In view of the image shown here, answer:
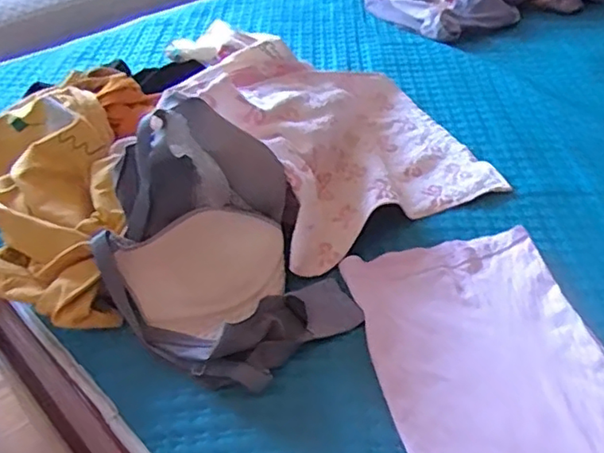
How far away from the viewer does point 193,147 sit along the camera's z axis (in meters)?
0.569

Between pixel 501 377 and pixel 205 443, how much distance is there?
0.884 feet

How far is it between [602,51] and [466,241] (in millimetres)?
640

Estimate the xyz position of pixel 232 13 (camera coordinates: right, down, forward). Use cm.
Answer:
(-13.9, -42.7, 119.6)

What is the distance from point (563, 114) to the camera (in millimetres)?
909

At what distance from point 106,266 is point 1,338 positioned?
24.55 inches

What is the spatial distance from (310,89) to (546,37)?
59.0 cm

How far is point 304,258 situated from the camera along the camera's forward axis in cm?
63.9

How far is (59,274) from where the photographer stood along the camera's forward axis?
599mm

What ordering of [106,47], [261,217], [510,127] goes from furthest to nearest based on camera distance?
[106,47] → [510,127] → [261,217]

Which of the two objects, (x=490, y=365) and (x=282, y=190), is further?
(x=282, y=190)

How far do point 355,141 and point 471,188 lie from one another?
0.172 m

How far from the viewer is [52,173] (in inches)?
25.90

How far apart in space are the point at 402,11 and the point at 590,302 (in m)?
0.762

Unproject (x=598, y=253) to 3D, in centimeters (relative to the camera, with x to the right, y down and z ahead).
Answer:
(33.8, 3.0, 67.5)

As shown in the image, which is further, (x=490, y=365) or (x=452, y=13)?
(x=452, y=13)

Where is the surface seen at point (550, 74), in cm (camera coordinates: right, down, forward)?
(42.1, -25.8, 100.2)

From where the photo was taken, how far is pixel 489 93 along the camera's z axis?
95.4 centimetres

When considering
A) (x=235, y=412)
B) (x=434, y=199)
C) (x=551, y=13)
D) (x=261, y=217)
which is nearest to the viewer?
(x=235, y=412)

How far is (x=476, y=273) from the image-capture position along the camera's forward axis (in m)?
0.647

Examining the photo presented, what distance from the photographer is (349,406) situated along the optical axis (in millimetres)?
522

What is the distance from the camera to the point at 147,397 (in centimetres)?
55.8

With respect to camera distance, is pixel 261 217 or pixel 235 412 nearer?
pixel 235 412
